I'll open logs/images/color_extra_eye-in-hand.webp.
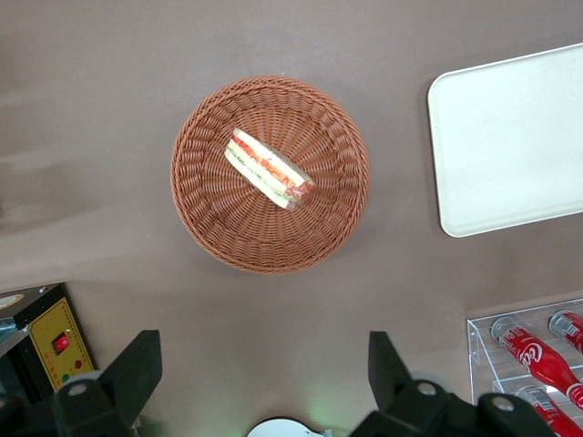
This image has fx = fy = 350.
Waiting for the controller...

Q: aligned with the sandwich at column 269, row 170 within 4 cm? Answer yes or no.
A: no
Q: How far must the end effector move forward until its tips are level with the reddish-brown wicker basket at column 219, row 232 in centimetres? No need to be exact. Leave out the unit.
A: 41
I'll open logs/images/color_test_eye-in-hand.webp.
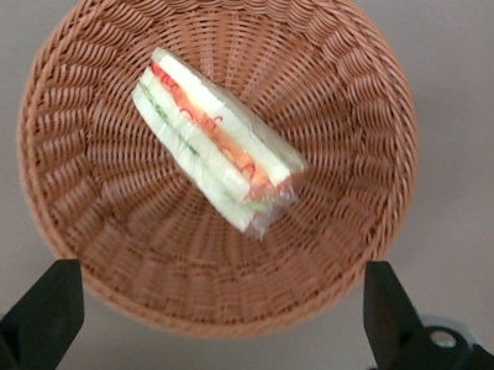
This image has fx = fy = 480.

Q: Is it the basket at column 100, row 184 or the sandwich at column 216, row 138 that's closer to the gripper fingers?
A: sandwich
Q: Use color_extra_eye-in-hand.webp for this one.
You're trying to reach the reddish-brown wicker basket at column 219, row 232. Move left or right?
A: left
